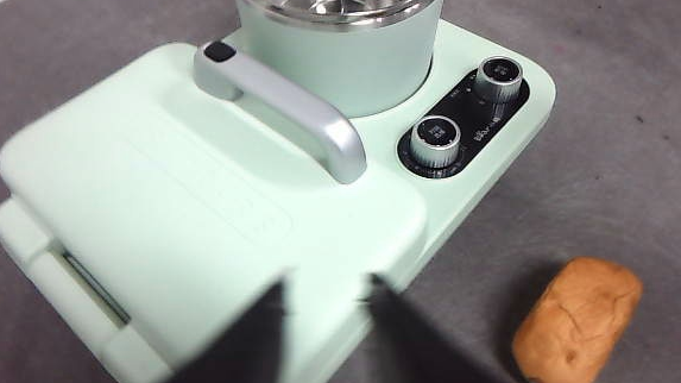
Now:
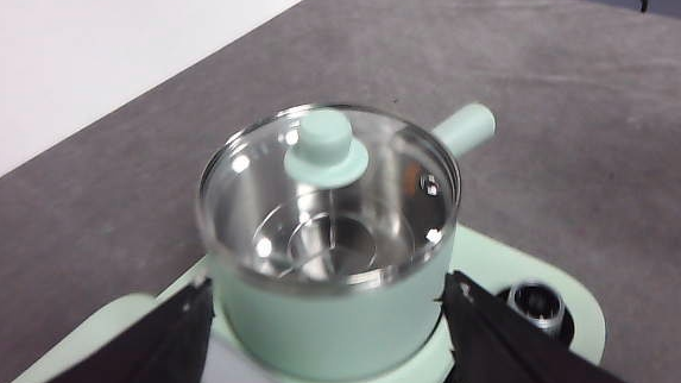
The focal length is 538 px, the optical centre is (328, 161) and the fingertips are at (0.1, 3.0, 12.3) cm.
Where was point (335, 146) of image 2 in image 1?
out of view
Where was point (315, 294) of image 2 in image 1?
[325, 26]
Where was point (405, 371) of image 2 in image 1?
[389, 113]
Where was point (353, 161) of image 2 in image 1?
out of view
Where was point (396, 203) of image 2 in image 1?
out of view
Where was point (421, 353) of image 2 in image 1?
[403, 104]
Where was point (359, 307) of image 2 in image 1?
[358, 43]
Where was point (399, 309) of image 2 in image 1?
[390, 56]
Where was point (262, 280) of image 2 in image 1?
[285, 15]
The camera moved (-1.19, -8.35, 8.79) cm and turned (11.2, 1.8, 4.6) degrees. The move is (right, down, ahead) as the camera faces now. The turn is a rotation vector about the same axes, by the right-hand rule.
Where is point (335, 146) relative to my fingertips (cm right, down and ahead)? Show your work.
Match in image 1: out of view, so can't triangulate
Depth ≈ 29.5 cm
Right of the camera = (x - centre x) · depth / focal length = (335 - 328) · 29.5 / 538 = 0.4 cm
Down from the camera = (y - centre y) · depth / focal length = (146 - 161) · 29.5 / 538 = -0.8 cm
From the fingertips = (right, down, depth) - fingertips = (0.4, -0.8, 29.5) - (0.1, 3.0, 12.3) = (0.3, -3.8, 17.2) cm
Between the fingers? no
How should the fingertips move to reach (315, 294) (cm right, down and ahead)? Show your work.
Match in image 1: (325, 26)
Lens distortion: small
With the camera's turn undone = (325, 26) rotated by (-11.2, -1.8, -4.6) degrees = (302, 135)
Shift in y = 135 - 294 = -159 px
Pixels from centre = 135 - 161 = -26 px
Depth = (focal length · move down - pixels from centre · move ahead) / shift = (538 · (-8.35) - (-26) · 8.79) / (-159) = (-4492.3 - (-228.54)) / (-159) = -4263.76 / (-159) = 26.8 cm
Right of the camera = (x - centre x) · depth / focal length = (315 - 328) · 26.8 / 538 = -0.6 cm
Down from the camera = (y - centre y) · depth / focal length = (294 - 161) · 26.8 / 538 = 6.6 cm
From the fingertips = (right, down, depth) - fingertips = (-0.6, 6.6, 26.8) - (0.1, 3.0, 12.3) = (-0.7, 3.6, 14.5) cm
Between the fingers? no
